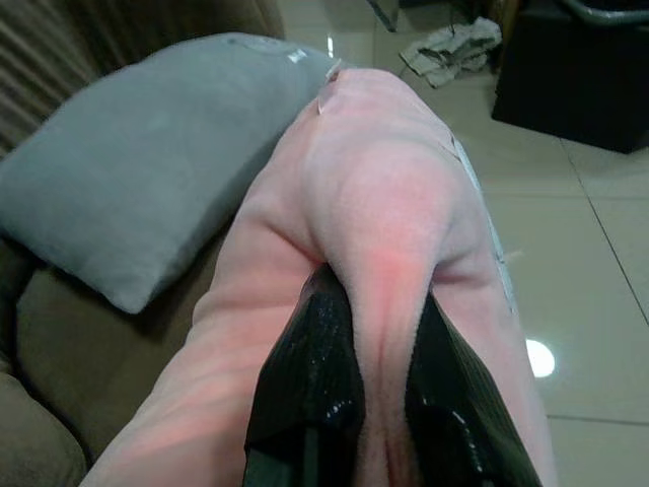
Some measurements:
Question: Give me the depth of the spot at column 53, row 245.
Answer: 349 millimeters

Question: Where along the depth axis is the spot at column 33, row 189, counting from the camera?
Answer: 369 millimeters

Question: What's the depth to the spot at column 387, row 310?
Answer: 65 millimeters

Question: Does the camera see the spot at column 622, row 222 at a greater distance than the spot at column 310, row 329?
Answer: yes

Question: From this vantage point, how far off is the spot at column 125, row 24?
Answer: 593 millimeters

